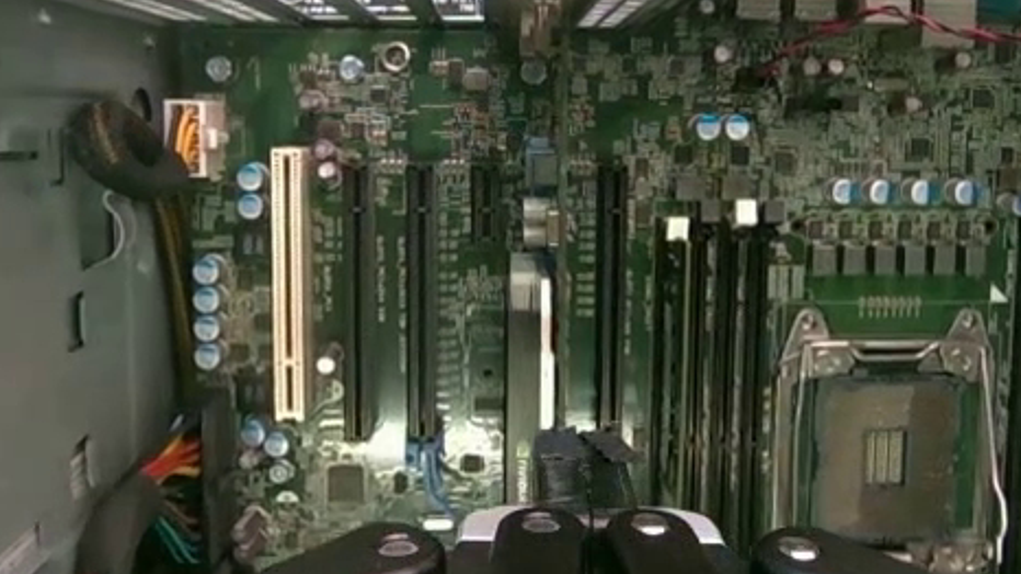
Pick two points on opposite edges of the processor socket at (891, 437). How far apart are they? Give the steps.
Actual size ≈ 7.7 cm
Edges: (776, 437), (995, 437)
Size in the image = 995 - 776 = 219 px
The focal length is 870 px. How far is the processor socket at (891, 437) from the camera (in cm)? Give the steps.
Distance from the camera = focal length · actual size / size in the image = 870 · 7.7 / 219 = 30.6 cm
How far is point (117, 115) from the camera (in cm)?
21.8
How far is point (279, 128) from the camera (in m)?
0.275
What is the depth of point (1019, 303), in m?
0.290
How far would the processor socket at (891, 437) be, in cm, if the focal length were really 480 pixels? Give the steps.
Distance from the camera = focal length · actual size / size in the image = 480 · 7.7 / 219 = 16.9 cm
